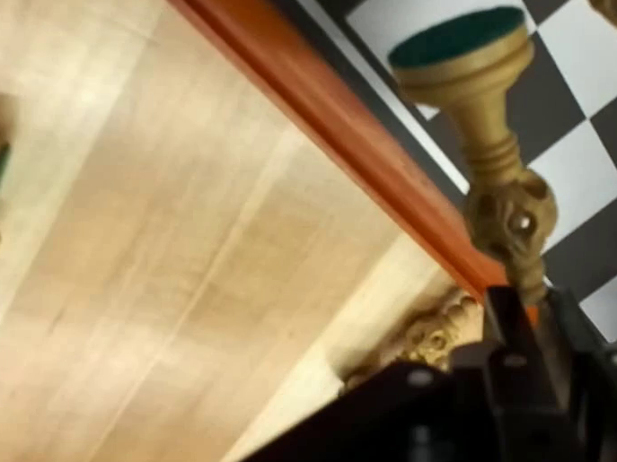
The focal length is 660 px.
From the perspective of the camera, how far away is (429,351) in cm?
25.5

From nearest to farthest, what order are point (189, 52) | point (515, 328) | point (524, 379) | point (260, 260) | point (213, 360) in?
point (524, 379) < point (515, 328) < point (189, 52) < point (260, 260) < point (213, 360)

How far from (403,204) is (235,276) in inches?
2.55

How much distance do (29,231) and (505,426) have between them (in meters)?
0.164

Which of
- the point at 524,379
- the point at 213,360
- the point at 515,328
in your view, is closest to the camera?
the point at 524,379

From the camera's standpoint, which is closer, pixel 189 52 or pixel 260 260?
pixel 189 52

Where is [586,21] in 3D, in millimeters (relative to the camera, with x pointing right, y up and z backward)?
(80, 61, -183)

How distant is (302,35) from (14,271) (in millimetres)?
118

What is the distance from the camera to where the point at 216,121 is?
0.201 metres

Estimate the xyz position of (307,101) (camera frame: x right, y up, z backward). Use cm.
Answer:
(0.0, 3.6, -18.8)

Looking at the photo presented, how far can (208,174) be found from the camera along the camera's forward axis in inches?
8.31

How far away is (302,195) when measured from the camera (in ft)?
0.729

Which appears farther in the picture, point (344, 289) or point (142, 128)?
point (344, 289)

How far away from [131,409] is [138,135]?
0.118 m

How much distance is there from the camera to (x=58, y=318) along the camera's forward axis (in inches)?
9.18

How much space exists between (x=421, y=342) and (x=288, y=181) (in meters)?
0.088

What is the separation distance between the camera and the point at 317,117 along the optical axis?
0.192 meters

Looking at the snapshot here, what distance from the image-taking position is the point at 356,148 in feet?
0.655

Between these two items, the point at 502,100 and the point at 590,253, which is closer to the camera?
the point at 502,100

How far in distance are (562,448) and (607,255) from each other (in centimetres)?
17.6

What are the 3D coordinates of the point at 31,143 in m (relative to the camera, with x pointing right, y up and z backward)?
(-0.074, 0.024, -0.196)

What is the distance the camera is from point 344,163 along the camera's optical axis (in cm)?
20.3

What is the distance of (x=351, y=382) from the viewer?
275 millimetres
